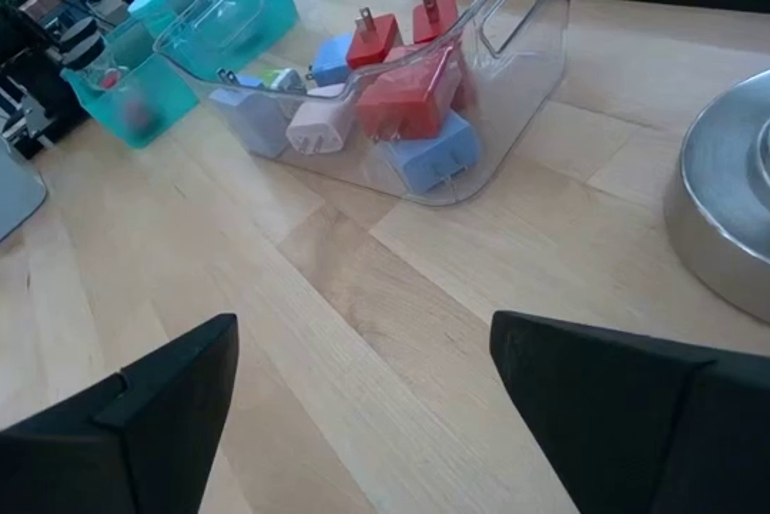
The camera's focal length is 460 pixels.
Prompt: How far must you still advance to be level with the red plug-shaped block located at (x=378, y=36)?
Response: The remaining forward travel before the fingers are even with the red plug-shaped block located at (x=378, y=36) is 9.4 inches.

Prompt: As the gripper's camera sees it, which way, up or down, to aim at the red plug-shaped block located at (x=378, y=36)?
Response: In image space, the end effector points at the red plug-shaped block located at (x=378, y=36) after moving up.

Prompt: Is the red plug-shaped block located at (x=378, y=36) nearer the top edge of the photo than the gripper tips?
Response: Yes.

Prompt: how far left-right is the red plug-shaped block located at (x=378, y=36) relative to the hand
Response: Compared with the fingertips, the red plug-shaped block located at (x=378, y=36) sits off to the side by 0.9 inches to the right.

